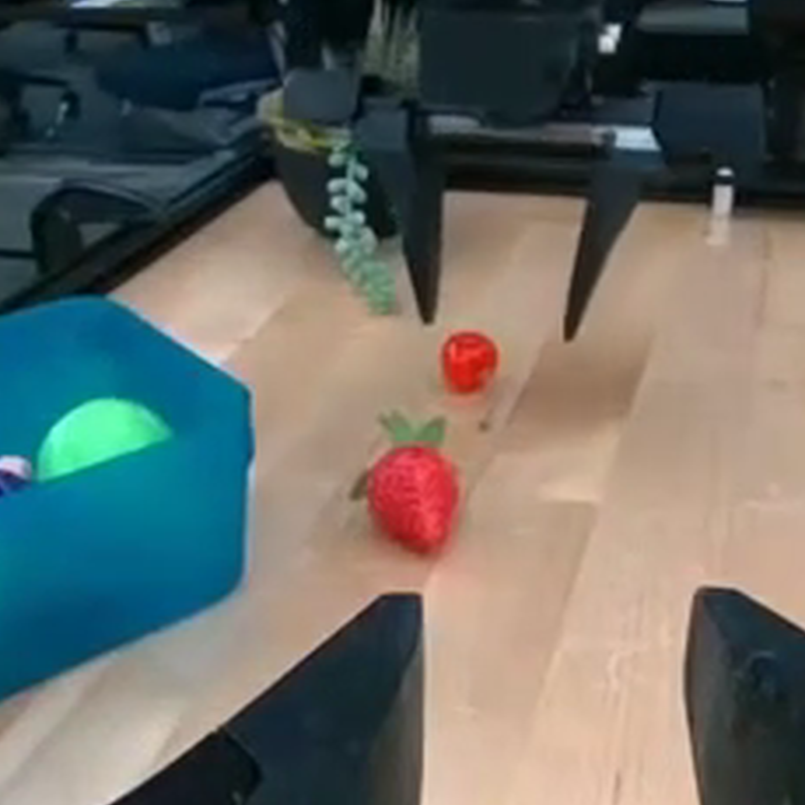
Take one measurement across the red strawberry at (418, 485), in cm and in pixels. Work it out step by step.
True size ≈ 3.1 cm
Endpoints: (365, 477), (455, 491)
Size in pixels = √((455 − 365)² + (491 − 477)²) = 91 px
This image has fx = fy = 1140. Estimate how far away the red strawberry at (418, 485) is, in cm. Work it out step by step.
Depth = focal length × true size / size in pixels = 1140 × 3.1 / 91 = 38.8 cm
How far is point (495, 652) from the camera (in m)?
0.34
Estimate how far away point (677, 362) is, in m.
0.51
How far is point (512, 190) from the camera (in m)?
0.73
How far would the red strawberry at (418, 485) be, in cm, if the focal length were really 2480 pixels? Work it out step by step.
Depth = focal length × true size / size in pixels = 2480 × 3.1 / 91 = 84.5 cm
